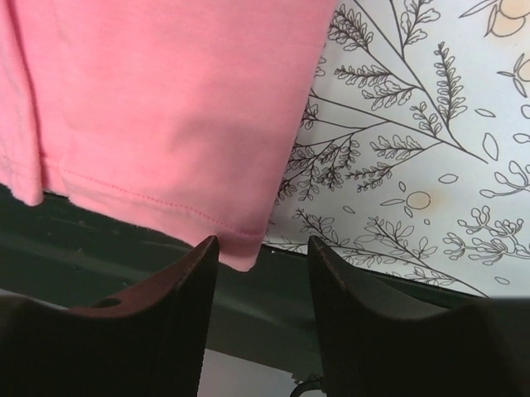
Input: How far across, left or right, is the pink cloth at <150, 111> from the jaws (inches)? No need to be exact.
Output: left by 2 in
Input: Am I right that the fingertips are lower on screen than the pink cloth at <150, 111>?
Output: yes
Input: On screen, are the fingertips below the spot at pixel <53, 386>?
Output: no
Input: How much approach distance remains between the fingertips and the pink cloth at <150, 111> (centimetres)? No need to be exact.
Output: about 3 cm
